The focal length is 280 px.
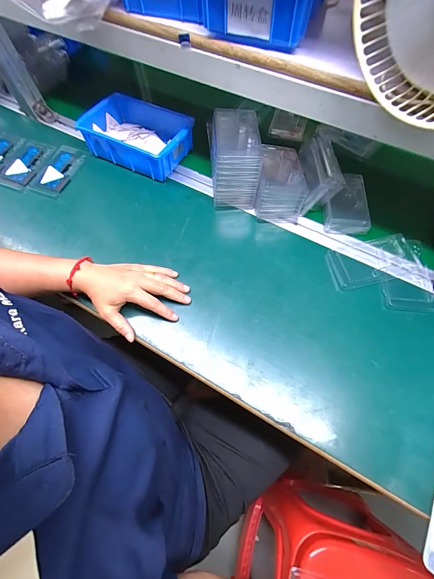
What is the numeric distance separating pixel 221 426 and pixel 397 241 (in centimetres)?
44.1

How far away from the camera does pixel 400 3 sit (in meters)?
0.247

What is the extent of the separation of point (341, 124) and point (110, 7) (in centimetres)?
37.2

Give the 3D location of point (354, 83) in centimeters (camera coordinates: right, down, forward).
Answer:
(15.0, -22.6, 31.0)

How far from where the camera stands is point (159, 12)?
1.263 ft

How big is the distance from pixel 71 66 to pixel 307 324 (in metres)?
0.886

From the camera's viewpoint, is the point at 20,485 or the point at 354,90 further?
the point at 354,90

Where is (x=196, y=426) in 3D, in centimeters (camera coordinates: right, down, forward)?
(-3.6, 24.5, 50.5)

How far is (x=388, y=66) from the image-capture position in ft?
0.938

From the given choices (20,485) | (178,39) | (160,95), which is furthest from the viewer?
(160,95)

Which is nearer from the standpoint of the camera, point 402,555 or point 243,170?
point 243,170

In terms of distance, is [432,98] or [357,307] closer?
[432,98]

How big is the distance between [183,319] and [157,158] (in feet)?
0.970

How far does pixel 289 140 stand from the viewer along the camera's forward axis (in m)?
0.605

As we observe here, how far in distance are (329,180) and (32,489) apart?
51.2 centimetres

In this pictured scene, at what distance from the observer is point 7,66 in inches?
22.65

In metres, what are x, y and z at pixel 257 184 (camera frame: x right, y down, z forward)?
(0.069, -0.177, 0.478)

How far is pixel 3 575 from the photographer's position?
122 mm

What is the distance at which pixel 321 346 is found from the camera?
1.375 feet

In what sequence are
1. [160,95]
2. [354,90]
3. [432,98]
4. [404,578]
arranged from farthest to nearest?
1. [160,95]
2. [404,578]
3. [354,90]
4. [432,98]

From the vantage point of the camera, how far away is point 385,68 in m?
0.287

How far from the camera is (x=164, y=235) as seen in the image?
0.512 metres

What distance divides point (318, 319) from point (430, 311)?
0.171 m
